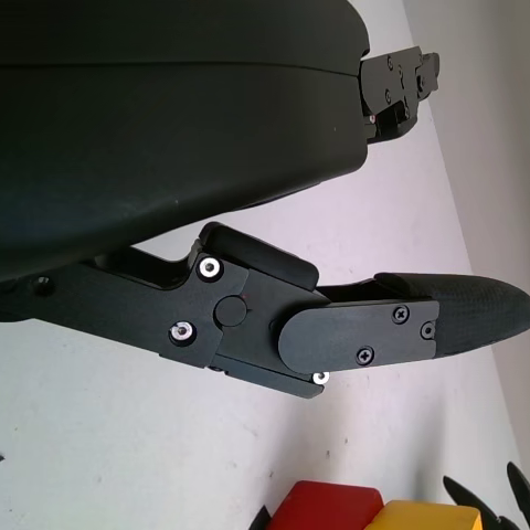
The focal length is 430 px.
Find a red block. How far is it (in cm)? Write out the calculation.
Location: (316, 505)
Opposite edges: (281, 505), (382, 505)
Size in the image = 382 - 281 = 101 px
True size ≈ 4.9 cm
Depth = focal length × true size / size in the image = 430 × 4.9 / 101 = 20.9 cm
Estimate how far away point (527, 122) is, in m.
0.446
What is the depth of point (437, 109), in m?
0.476
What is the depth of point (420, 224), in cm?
40.8
